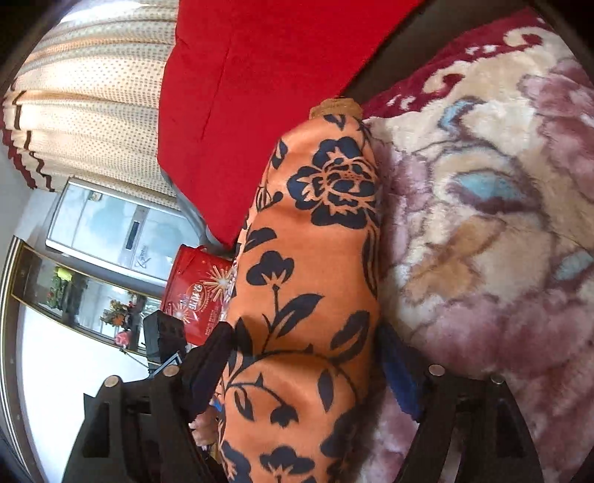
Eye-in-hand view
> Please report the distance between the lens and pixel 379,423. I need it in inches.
It's roughly 3.7 inches from the lens.
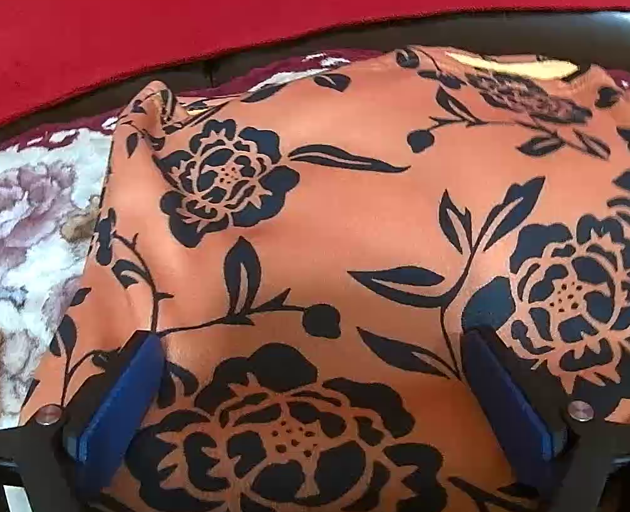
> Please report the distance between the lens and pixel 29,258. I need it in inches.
It's roughly 7.8 inches from the lens.
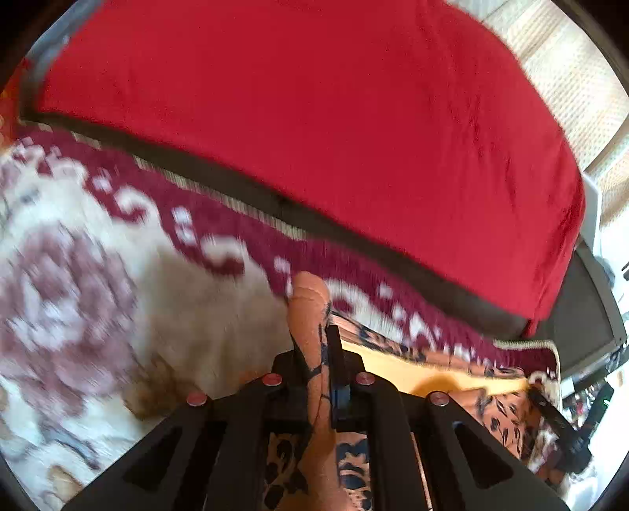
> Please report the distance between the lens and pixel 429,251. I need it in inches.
It's roughly 12.3 inches from the lens.
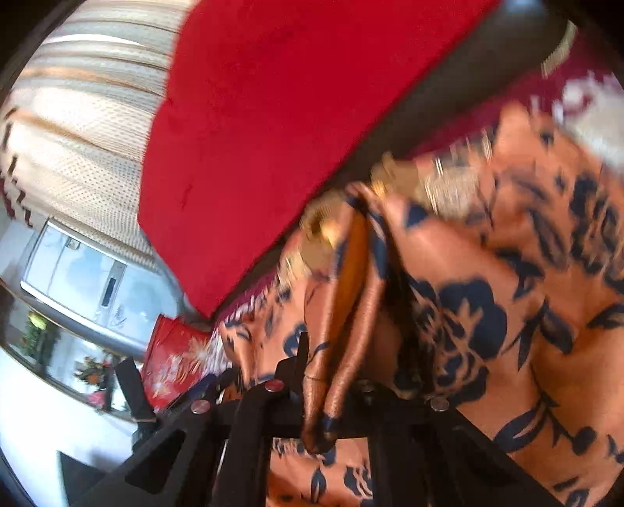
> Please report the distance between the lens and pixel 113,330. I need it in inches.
It's roughly 38.3 inches from the lens.
